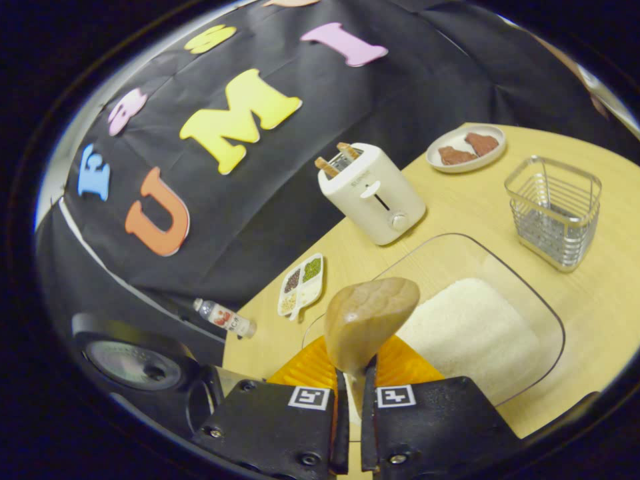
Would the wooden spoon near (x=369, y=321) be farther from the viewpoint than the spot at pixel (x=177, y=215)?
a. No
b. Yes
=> a
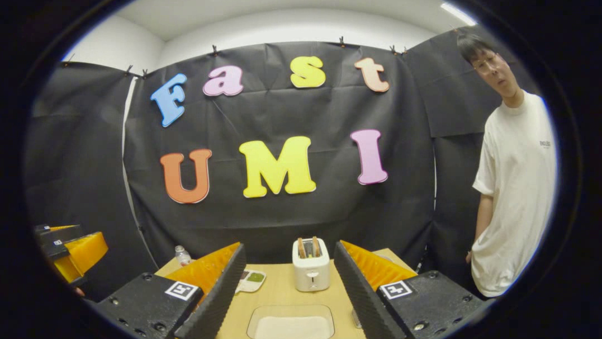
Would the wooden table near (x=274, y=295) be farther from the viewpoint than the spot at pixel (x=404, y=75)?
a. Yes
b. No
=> b
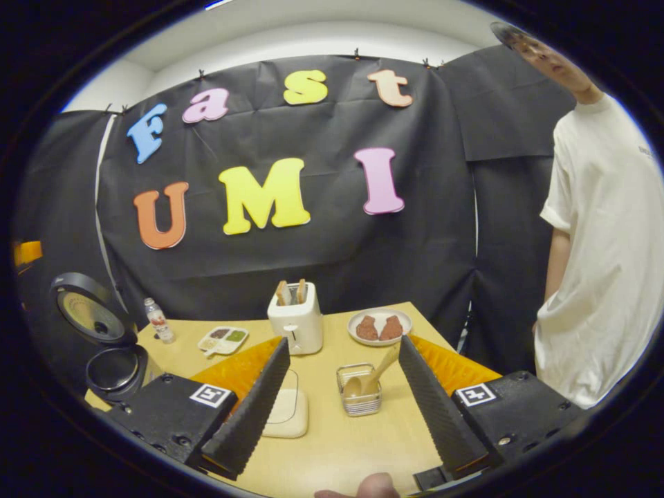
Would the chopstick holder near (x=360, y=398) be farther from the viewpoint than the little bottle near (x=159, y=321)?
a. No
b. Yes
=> a
